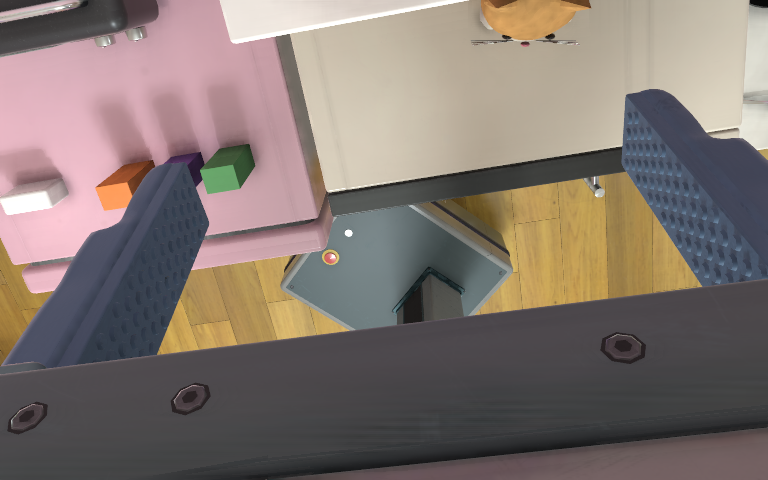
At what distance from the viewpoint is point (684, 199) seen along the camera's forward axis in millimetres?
124

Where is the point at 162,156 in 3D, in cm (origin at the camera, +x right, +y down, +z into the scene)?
(-35.4, -13.3, 99.7)

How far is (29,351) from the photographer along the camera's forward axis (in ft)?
0.350

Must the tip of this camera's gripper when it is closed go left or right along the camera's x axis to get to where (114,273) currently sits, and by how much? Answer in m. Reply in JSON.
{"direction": "left", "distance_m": 0.059}

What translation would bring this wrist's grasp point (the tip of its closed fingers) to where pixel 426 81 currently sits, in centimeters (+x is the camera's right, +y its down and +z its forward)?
(4.0, -14.7, 49.7)

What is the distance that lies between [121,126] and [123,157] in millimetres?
51

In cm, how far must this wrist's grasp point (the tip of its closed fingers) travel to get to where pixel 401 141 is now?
53.3

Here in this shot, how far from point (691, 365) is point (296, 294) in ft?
5.730

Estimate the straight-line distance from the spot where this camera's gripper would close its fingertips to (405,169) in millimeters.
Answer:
543

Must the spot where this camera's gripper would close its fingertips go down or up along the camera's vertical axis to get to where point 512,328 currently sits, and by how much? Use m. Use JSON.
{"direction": "down", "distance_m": 0.031}

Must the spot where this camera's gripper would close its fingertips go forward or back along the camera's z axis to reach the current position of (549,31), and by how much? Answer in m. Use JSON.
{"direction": "forward", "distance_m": 0.338}

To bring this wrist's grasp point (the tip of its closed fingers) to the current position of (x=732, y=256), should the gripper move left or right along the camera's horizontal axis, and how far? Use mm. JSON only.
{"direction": "right", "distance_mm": 54}

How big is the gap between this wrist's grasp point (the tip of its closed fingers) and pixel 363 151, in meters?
0.538

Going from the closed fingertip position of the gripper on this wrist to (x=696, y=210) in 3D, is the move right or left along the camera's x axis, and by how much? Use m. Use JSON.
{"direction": "right", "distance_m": 0.054}

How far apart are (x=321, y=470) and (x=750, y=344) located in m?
0.048

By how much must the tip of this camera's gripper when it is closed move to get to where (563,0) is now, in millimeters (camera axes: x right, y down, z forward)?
(130, -160, 307)

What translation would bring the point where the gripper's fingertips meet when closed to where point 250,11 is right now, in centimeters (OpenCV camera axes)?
(-8.2, -11.1, 19.7)

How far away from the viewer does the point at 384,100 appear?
670 millimetres

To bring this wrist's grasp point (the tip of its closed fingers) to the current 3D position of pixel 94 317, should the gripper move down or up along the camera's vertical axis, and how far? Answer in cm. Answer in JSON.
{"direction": "down", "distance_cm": 3.4}

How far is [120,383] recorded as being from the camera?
7.9 cm
